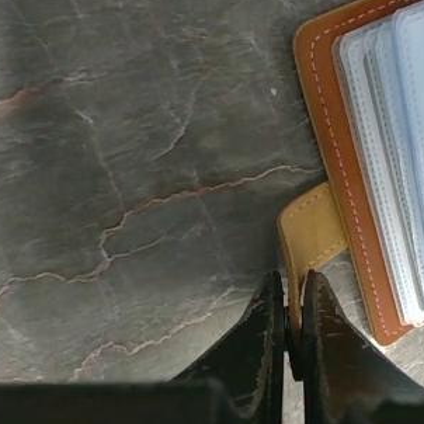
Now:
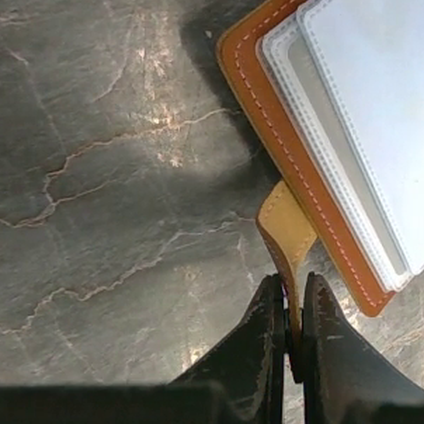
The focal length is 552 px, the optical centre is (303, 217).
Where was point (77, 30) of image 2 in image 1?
[144, 88]
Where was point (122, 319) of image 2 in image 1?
[168, 373]
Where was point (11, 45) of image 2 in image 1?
[78, 104]
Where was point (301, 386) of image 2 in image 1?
on the gripper
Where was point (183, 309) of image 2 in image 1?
hidden
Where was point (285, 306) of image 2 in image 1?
on the gripper
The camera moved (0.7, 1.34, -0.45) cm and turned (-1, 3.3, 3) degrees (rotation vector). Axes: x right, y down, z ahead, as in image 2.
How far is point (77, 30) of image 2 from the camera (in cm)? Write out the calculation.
Same point in image 1: (144, 88)
Lens distortion: small
Without the rotation = (144, 88) rotated by (1, -3.3, -3) degrees = (101, 85)
Parallax in y = 85 - 30 = 55 px
Pixels from centre = 85 - 217 = -132 px
Depth = (focal length * move down - pixels from centre * move ahead) / parallax = (552 * 1.34 - (-132) * (-0.45)) / 55 = (739.68 - 59.4) / 55 = 680.28 / 55 = 12.4 cm
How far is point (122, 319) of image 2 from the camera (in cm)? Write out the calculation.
Same point in image 1: (168, 373)
Lens distortion: small
Without the rotation = (168, 373) rotated by (1, -3.3, -3) degrees = (143, 373)
Parallax in y = 373 - 319 = 54 px
Pixels from centre = 373 - 217 = 156 px
Depth = (focal length * move down - pixels from centre * move ahead) / parallax = (552 * 1.34 - 156 * (-0.45)) / 54 = (739.68 - (-70.2)) / 54 = 809.88 / 54 = 15.0 cm
